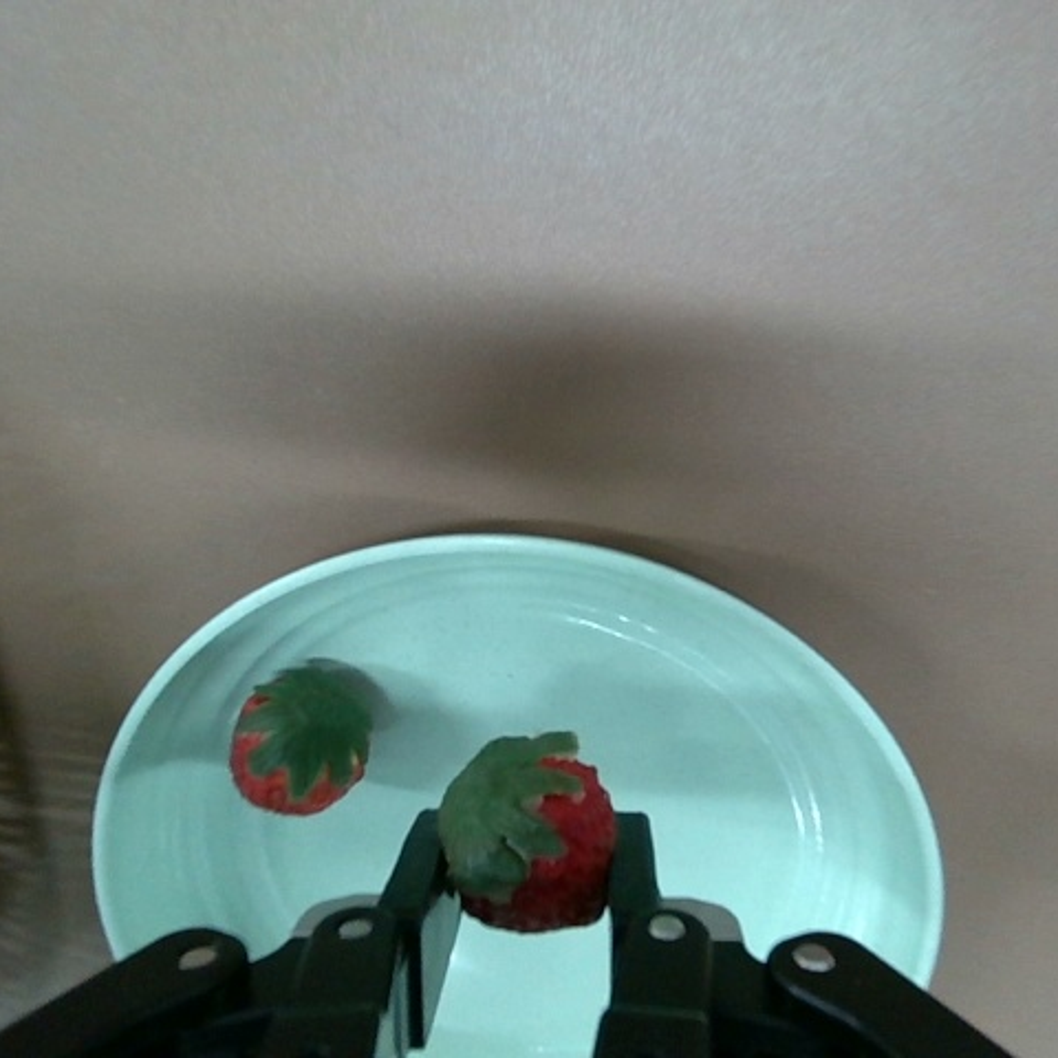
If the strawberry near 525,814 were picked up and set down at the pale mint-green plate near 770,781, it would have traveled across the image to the right.
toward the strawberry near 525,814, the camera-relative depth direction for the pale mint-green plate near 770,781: closer
